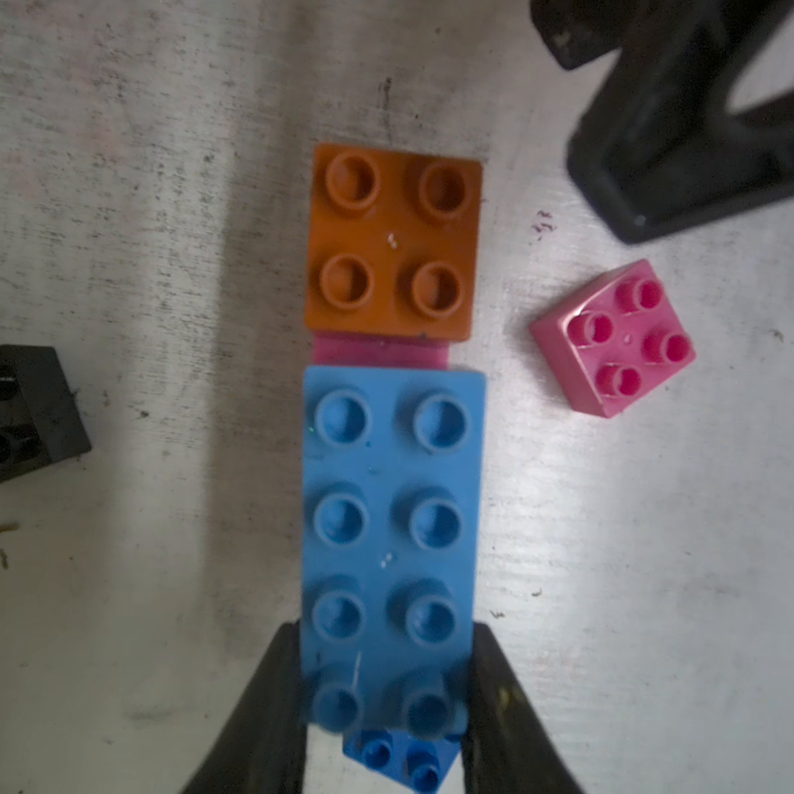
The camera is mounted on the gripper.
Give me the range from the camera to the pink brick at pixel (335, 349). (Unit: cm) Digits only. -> 9.0
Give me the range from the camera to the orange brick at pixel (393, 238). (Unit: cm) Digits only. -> 8.1
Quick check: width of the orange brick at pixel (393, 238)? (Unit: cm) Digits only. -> 3.1
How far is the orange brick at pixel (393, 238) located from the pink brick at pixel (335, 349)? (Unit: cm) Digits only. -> 2.3
